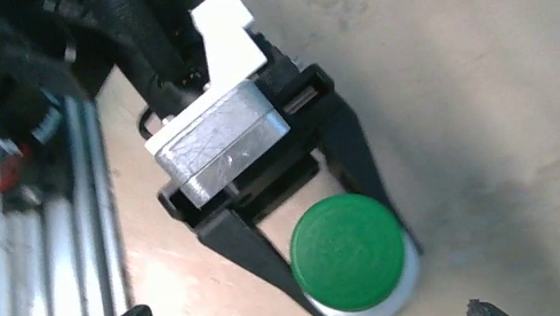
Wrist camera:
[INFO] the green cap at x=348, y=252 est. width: 0.037 metres.
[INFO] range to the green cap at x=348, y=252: 0.148 metres.
